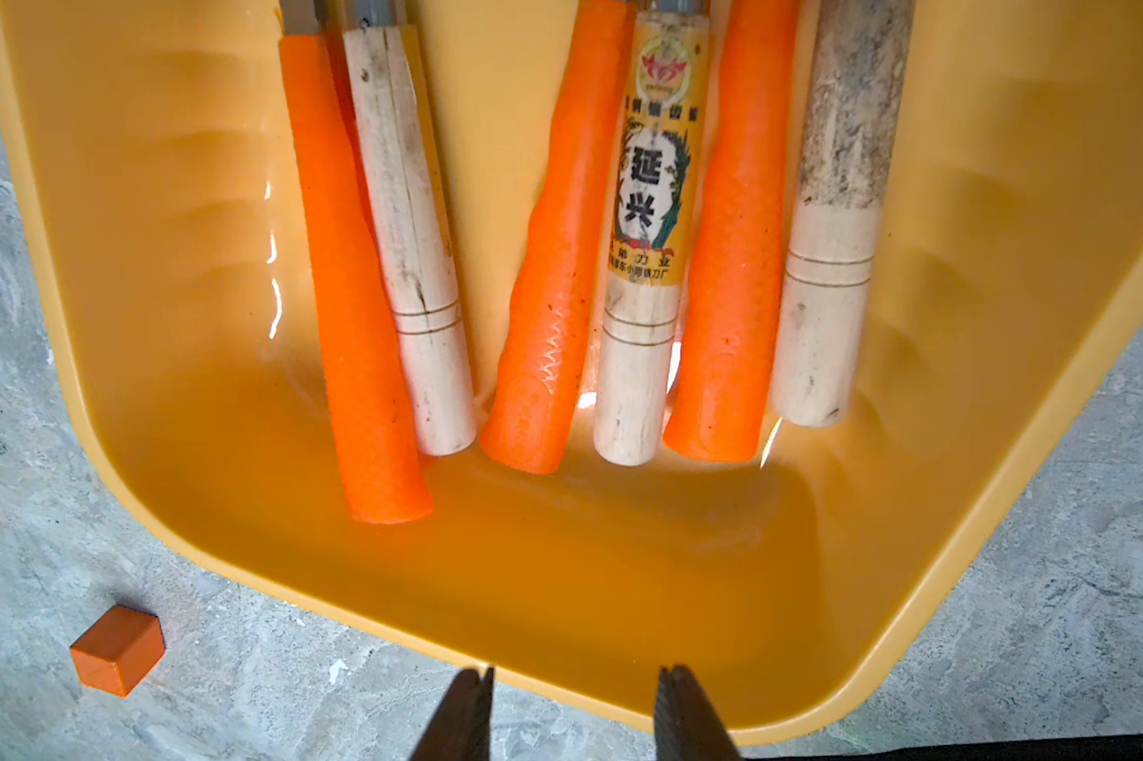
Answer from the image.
Does the yellow-orange label at <672, 38> appear to the left or to the right of the small orange cube at <118, 648> in the frame?
right

Does sliding the yellow-orange label at <672, 38> across to the small orange cube at <118, 648> bring it closer to the camera or take it farther from the camera?
farther

In the photo, compared with the small orange cube at <118, 648>, is the yellow-orange label at <672, 38> down or up?
up

Is the yellow-orange label at <672, 38> too big across to fit between gripper fingers set to 4 centimetres?
no

